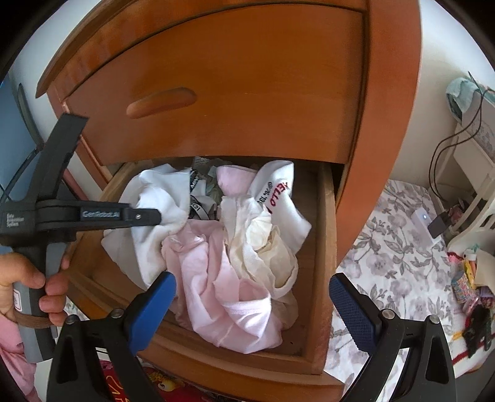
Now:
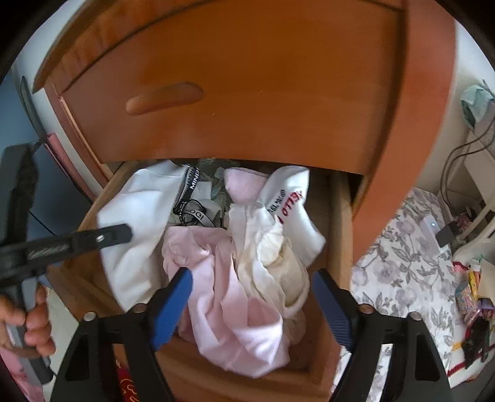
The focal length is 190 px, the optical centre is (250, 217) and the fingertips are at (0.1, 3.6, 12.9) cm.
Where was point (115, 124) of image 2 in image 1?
[116, 127]
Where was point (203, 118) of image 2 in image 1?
[196, 119]
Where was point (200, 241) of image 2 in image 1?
[196, 231]
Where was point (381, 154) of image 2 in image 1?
[357, 142]
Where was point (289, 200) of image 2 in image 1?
[276, 191]
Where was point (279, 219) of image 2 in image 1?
[268, 209]
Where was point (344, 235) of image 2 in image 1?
[328, 220]
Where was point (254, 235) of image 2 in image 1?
[243, 222]
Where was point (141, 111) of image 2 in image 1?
[140, 115]
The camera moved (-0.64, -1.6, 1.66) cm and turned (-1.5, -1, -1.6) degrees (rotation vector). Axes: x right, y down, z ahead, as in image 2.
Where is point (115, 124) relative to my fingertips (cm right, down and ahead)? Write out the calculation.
Same point in image 1: (116, 127)
Lens distortion: too large to triangulate
Depth by eye ≈ 16.4 cm
Right of the camera ≈ -16.1 cm
Down from the camera ≈ -11.1 cm
Offset = (right, down, depth) - fingertips = (-16.1, -11.1, 16.4) - (0.1, 3.6, 12.9) = (-16.2, -14.7, 3.5) cm
Would the fingertips close on that exact spot? no
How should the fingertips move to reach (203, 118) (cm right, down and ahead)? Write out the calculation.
Same point in image 1: (196, 119)
Lens distortion: too large to triangulate
Depth by eye ≈ 14.3 cm
Right of the camera ≈ -4.0 cm
Down from the camera ≈ -8.5 cm
Offset = (right, down, depth) - fingertips = (-4.0, -8.5, 14.3) - (0.1, 3.6, 12.9) = (-4.1, -12.1, 1.4) cm
Would the fingertips close on that exact spot? no
